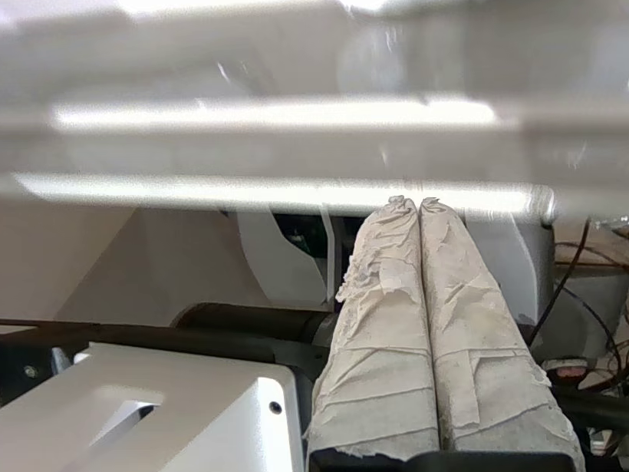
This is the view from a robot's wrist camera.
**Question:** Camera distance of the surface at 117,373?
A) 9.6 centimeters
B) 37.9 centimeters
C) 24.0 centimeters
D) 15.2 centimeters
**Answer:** B

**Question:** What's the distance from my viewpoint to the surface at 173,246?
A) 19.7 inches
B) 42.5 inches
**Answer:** B

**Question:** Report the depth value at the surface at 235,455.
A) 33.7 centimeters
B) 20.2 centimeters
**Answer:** A

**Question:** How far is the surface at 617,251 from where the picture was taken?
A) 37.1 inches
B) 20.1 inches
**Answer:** A

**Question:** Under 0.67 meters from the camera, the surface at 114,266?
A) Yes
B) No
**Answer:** B

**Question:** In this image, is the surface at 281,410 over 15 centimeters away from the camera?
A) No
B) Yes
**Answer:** B

